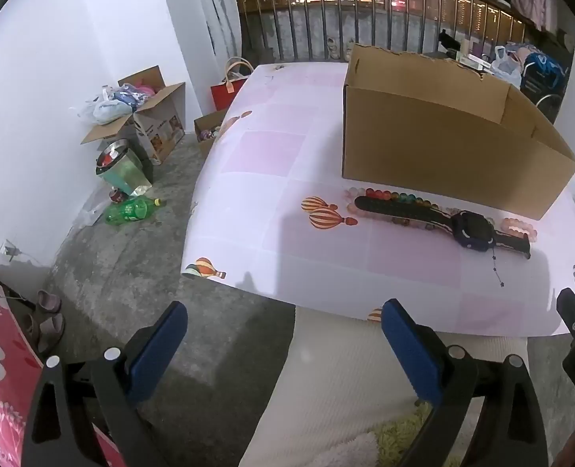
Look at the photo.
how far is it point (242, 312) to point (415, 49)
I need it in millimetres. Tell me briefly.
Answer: Measured point to point, point (242, 312) and point (415, 49) are 2470 mm apart.
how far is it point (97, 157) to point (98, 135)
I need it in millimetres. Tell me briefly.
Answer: Measured point to point, point (97, 157) and point (98, 135) are 290 mm apart.
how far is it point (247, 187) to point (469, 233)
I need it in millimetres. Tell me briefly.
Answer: Measured point to point, point (247, 187) and point (469, 233) are 250 mm apart.
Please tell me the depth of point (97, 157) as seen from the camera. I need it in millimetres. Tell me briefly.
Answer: From where the picture was taken, point (97, 157) is about 1066 mm away.
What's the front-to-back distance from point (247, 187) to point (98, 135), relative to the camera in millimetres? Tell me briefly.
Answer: The front-to-back separation from point (247, 187) back to point (98, 135) is 572 mm.
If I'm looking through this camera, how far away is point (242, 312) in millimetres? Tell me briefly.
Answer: Point (242, 312) sits 673 mm from the camera.
